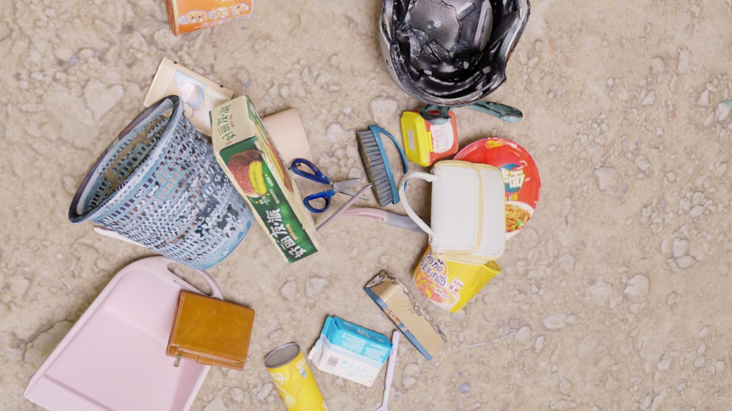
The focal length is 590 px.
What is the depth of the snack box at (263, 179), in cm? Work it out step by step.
Edges: (219, 106), (305, 257)
Real span across the line of sight ≈ 25.5 cm
Span in the image = √((305 - 219)² + (257 - 106)²) = 174 px
Distance = focal length × real span / span in the image = 590 × 25.5 / 174 = 86.5 cm
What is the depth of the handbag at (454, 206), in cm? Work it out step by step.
Edges: (400, 202), (505, 202)
Real span across the line of sight ≈ 16.9 cm
Span in the image = 505 - 400 = 105 px
Distance = focal length × real span / span in the image = 590 × 16.9 / 105 = 95.0 cm
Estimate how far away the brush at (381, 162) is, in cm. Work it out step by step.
Edges: (370, 125), (397, 203)
Real span across the line of sight ≈ 14.1 cm
Span in the image = √((397 - 370)² + (203 - 125)²) = 83 px
Distance = focal length × real span / span in the image = 590 × 14.1 / 83 = 100.2 cm
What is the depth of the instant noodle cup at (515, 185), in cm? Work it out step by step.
Edges: (469, 144), (523, 227)
Real span across the line of sight ≈ 18.0 cm
Span in the image = √((523 - 469)² + (227 - 144)²) = 99 px
Distance = focal length × real span / span in the image = 590 × 18.0 / 99 = 107.3 cm
